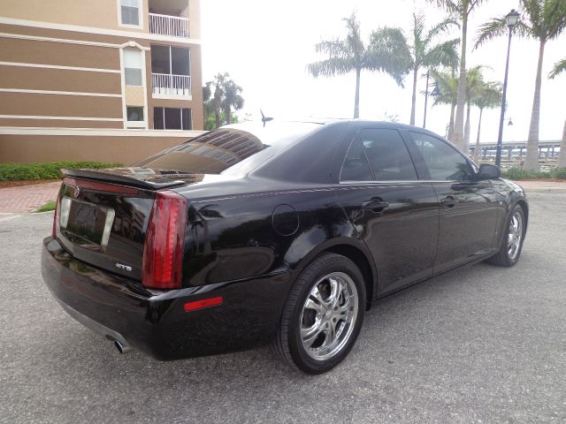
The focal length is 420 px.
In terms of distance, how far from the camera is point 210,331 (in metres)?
2.08

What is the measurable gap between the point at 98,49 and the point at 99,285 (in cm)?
2225

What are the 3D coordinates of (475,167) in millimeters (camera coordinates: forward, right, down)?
(4145, 1917, -445)

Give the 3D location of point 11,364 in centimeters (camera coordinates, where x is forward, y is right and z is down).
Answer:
(263, -172, 96)

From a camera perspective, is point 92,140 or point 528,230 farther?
point 92,140

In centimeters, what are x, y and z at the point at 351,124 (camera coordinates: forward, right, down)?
(301, 50, -63)

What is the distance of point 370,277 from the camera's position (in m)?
2.86

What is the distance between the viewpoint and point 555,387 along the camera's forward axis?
240cm

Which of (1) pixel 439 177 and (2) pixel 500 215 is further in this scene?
(2) pixel 500 215

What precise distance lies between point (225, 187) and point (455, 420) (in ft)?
5.49

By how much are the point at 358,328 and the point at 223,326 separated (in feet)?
3.45

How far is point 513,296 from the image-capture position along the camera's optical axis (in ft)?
12.7

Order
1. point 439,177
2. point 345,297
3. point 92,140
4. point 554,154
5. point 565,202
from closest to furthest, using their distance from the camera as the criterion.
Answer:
point 345,297 → point 439,177 → point 565,202 → point 92,140 → point 554,154

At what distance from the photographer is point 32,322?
3.24 metres

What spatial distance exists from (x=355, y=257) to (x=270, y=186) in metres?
0.82

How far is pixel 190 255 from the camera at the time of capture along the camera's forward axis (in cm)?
197

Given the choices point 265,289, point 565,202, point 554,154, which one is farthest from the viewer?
point 554,154

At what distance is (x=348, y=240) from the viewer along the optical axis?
256 centimetres

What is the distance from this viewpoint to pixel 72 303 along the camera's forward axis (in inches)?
92.4

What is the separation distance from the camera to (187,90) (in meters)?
23.4

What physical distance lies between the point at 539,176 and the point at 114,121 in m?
21.1

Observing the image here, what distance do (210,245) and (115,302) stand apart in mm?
557

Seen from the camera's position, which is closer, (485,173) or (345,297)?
(345,297)
